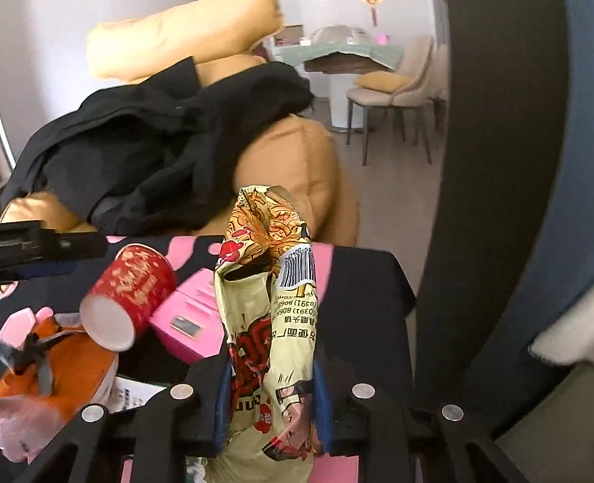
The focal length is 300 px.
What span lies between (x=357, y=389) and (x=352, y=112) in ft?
8.079

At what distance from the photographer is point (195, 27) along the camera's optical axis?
66.2 centimetres

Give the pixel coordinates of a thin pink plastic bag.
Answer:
(25, 424)

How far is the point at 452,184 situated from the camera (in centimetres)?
55.6

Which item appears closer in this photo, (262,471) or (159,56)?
(262,471)

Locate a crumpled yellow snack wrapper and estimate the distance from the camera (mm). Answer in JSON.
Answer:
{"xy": [270, 323], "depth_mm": 105}

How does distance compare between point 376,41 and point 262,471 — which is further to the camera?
point 376,41

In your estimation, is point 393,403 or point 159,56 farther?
point 159,56

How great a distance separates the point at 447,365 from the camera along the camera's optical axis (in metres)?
0.429

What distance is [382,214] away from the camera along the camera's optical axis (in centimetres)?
142.8

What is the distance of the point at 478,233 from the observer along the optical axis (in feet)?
1.247

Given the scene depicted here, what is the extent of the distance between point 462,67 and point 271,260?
527 mm

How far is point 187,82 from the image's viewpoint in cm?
64.5

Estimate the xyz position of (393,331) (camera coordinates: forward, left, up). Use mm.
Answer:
(253, -90, -80)

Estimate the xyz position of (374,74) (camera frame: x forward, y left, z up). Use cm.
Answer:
(176.8, -55.1, 114.2)

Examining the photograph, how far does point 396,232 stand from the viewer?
130.2 centimetres

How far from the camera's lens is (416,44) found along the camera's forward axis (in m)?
1.554

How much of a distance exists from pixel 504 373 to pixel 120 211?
24.44 inches

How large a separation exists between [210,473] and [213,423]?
0.038 m
